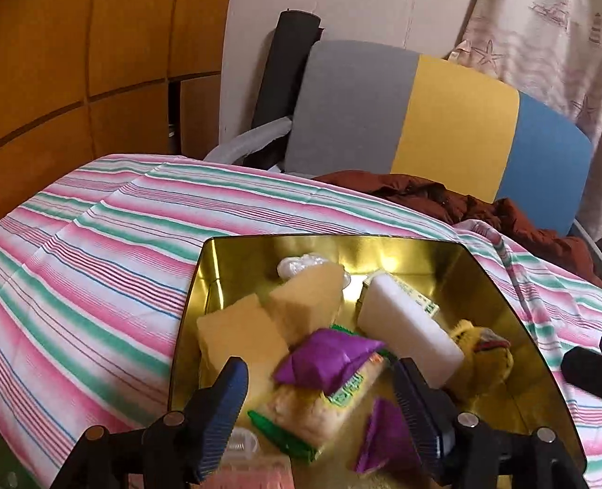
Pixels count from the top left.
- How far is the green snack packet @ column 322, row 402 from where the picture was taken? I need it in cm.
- The green snack packet @ column 322, row 402 is at a depth of 16.2 cm.
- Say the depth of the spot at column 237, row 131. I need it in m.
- The depth of the spot at column 237, row 131 is 1.396 m.
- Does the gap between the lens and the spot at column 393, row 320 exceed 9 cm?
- Yes
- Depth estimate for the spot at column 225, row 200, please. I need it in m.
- The camera sees the spot at column 225, row 200 at a depth of 0.427 m.
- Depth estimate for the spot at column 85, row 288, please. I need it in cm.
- The spot at column 85, row 288 appears at a camera distance of 25.7 cm.
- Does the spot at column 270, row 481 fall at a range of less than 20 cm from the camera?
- Yes
